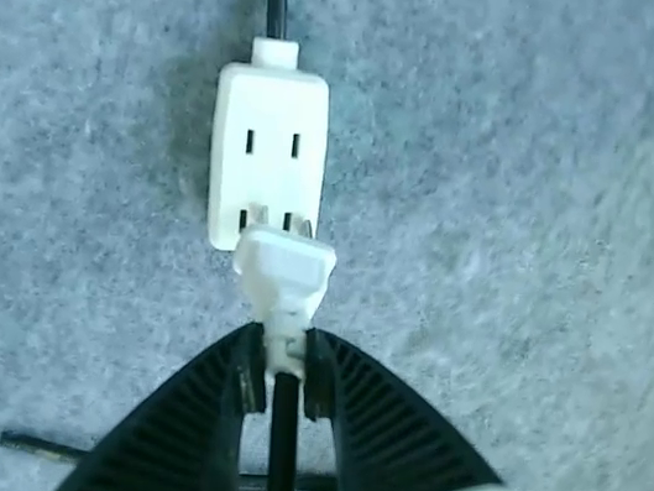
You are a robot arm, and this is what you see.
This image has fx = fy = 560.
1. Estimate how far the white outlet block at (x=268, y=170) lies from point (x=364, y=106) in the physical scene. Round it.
4cm
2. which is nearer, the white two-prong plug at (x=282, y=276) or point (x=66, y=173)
The white two-prong plug at (x=282, y=276)
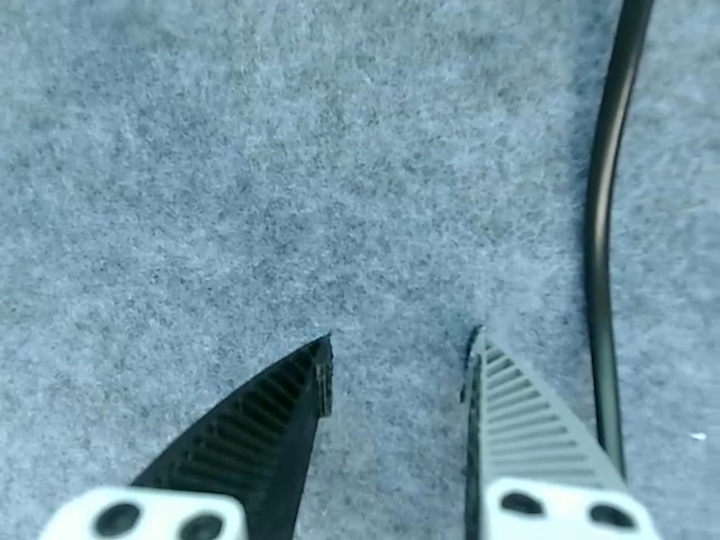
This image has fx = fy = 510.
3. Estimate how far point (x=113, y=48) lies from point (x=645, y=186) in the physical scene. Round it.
15cm
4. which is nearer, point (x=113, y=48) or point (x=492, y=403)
Point (x=492, y=403)
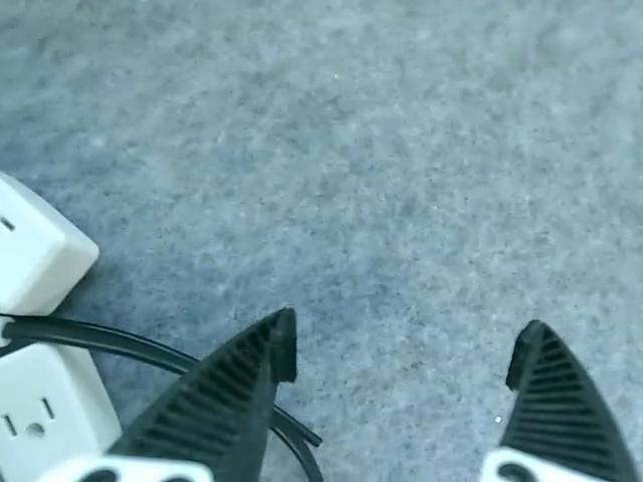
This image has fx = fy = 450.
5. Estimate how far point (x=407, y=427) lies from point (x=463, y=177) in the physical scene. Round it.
9cm
